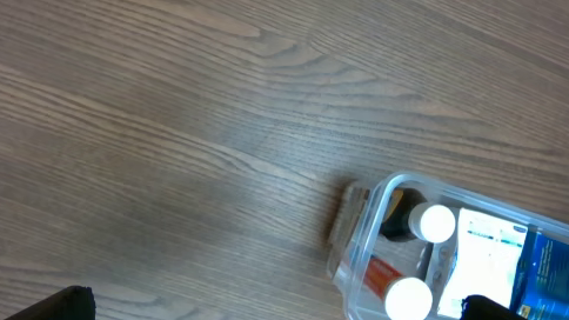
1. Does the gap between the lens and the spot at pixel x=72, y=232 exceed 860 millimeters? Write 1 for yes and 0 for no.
0
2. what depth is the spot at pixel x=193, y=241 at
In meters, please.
0.373 meters
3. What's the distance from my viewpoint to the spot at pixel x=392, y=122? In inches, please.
16.2 inches
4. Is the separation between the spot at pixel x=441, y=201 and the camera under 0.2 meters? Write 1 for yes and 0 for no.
0
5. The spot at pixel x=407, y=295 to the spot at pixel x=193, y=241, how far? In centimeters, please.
20.7 centimeters
